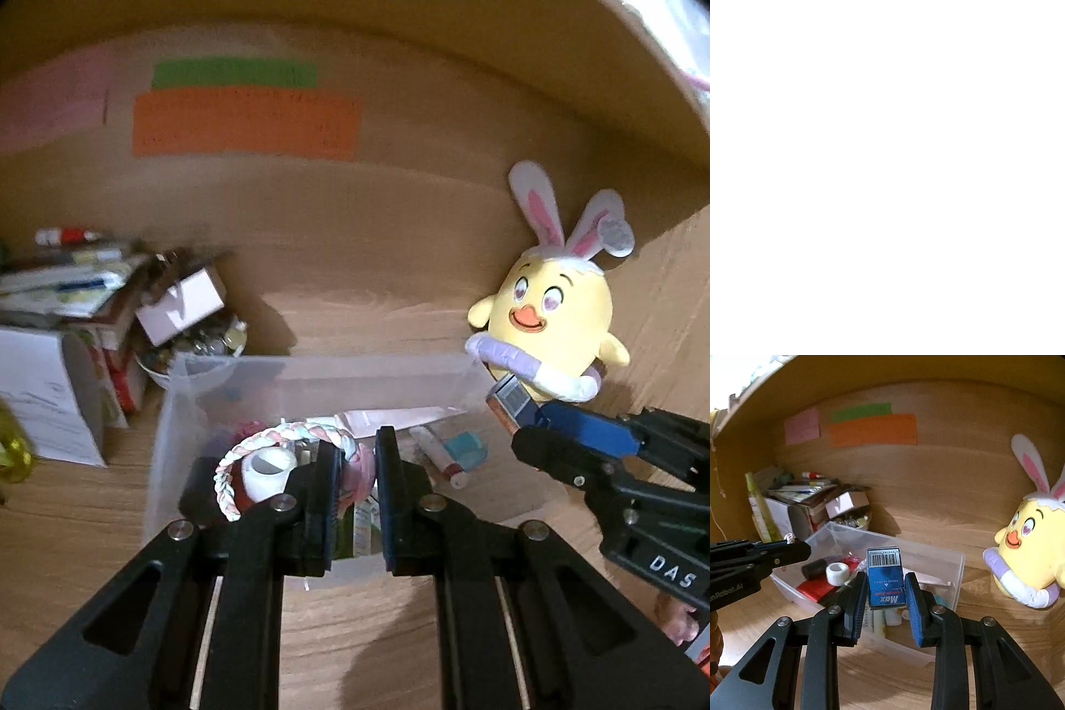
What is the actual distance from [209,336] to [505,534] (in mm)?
270

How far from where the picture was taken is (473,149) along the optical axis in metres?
0.291

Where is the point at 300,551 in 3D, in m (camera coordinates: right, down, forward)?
(-0.013, 0.046, 0.068)

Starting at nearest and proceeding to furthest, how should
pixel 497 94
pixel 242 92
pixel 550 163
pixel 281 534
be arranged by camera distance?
1. pixel 281 534
2. pixel 242 92
3. pixel 497 94
4. pixel 550 163

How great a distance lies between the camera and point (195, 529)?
0.067 m

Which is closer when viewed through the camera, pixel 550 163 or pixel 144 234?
pixel 144 234

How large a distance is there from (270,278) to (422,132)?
8.35 inches

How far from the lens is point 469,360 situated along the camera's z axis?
0.966 feet

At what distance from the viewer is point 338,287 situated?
0.358 m

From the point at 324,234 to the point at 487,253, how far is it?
0.668ft

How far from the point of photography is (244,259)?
0.307m

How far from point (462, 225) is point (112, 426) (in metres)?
0.414

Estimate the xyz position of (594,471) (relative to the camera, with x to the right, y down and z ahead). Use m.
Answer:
(0.093, 0.046, 0.102)

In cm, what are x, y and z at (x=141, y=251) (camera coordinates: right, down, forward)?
(-20.5, -10.0, 26.5)

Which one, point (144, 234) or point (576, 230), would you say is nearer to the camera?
point (144, 234)

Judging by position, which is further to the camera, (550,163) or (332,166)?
(550,163)

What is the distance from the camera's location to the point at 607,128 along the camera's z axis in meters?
0.256

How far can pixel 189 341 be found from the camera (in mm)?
262

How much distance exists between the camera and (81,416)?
178 mm

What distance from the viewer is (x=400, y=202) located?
314mm

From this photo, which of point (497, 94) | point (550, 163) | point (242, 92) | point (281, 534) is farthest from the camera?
point (550, 163)

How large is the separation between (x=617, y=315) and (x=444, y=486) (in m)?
0.302

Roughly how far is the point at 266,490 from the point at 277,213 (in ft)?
0.778
